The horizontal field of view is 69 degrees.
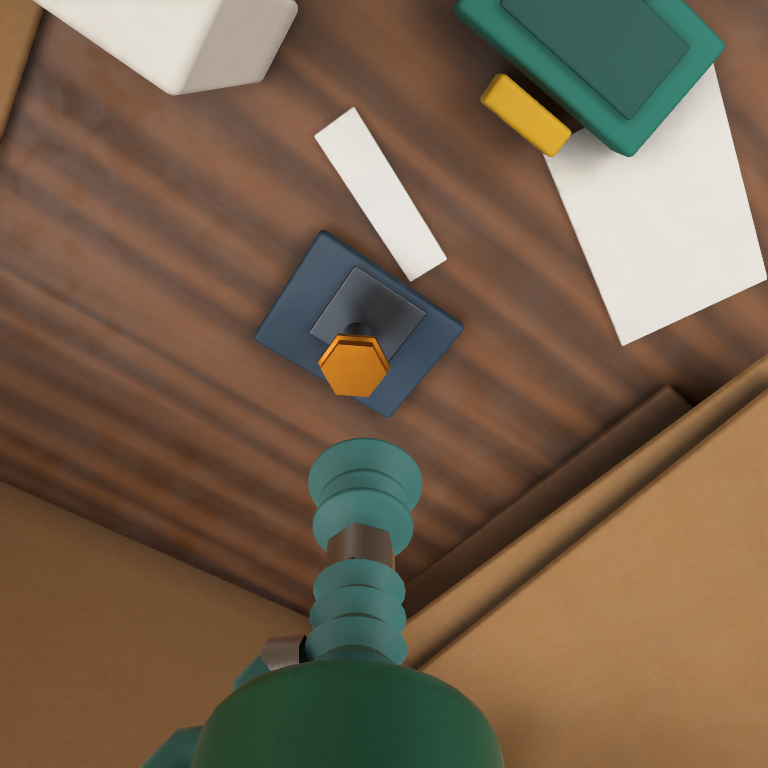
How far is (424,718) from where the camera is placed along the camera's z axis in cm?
6.2

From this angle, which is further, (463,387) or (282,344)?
(463,387)

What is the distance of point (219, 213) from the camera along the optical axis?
0.429 meters

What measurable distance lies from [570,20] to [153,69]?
9.72 inches

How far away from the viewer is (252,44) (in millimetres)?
297

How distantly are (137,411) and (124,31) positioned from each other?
1.199ft

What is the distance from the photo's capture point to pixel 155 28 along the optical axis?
21.7 centimetres

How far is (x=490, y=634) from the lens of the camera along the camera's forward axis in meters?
0.540

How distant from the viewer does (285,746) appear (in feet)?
0.190

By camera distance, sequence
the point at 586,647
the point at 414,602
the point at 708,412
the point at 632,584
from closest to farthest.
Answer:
the point at 708,412
the point at 632,584
the point at 586,647
the point at 414,602

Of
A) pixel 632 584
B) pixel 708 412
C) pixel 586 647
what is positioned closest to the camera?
pixel 708 412

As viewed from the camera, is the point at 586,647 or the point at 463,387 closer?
the point at 463,387

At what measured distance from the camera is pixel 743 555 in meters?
0.498

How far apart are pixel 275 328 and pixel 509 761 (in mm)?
562

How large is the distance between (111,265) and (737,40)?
0.477 metres

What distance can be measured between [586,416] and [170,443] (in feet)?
1.289

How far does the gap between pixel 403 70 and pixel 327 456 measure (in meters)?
0.348

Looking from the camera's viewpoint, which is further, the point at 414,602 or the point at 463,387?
the point at 414,602

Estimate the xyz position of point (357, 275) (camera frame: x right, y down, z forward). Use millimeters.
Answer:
(-20, -84, 432)

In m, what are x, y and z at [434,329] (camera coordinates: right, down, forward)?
(0.041, -0.045, 0.459)

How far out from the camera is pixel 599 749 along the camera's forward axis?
63.4 centimetres

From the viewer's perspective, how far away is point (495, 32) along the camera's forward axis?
0.339 m

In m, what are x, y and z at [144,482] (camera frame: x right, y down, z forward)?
(-0.240, 0.099, 0.561)
